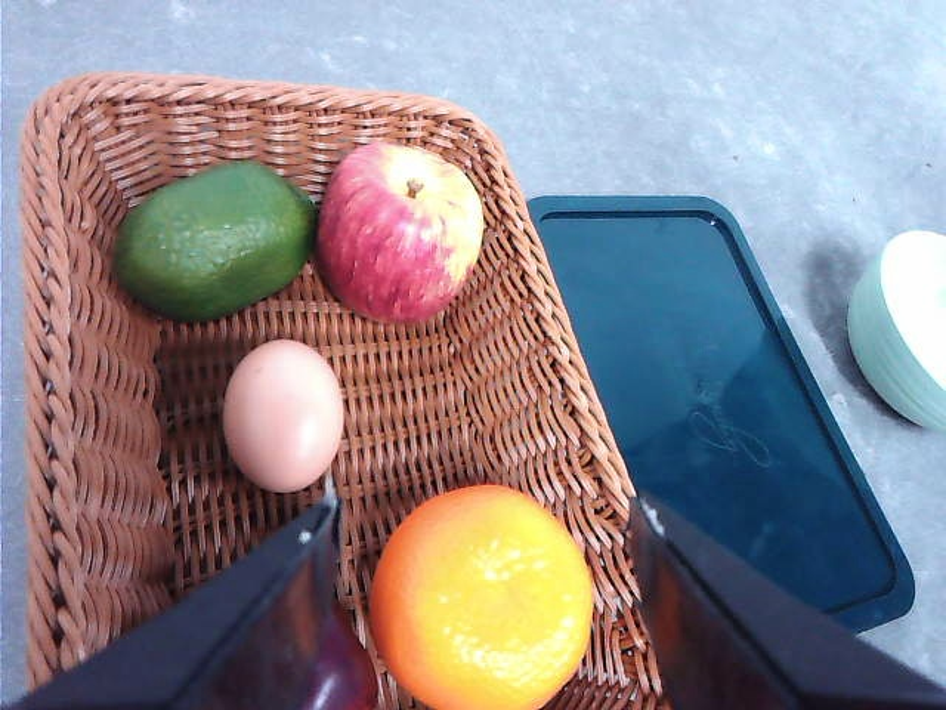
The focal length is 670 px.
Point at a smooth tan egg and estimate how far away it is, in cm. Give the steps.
Location: (283, 416)
Endpoints: (283, 339), (283, 491)
Apparent size = 491 - 339 = 152 px
True size ≈ 5.8 cm
Depth = focal length · true size / apparent size = 670 · 5.8 / 152 = 25.6 cm
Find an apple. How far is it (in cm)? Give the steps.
Location: (401, 228)
Endpoints: (387, 321), (412, 148)
Apparent size = √((412 - 387)² + (321 - 148)²) = 175 px
True size ≈ 7.6 cm
Depth = focal length · true size / apparent size = 670 · 7.6 / 175 = 29.1 cm
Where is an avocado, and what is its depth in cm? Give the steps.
Location: (215, 238)
Endpoints: (121, 284), (310, 200)
Apparent size = √((310 - 121)² + (284 - 200)²) = 207 px
True size ≈ 8.1 cm
Depth = focal length · true size / apparent size = 670 · 8.1 / 207 = 26.2 cm
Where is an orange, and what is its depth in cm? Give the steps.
Location: (484, 596)
Endpoints: (370, 597), (593, 597)
Apparent size = 593 - 370 = 223 px
True size ≈ 7.7 cm
Depth = focal length · true size / apparent size = 670 · 7.7 / 223 = 23.1 cm
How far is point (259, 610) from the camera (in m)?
0.09
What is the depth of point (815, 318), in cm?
44.7
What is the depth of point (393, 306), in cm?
28.9
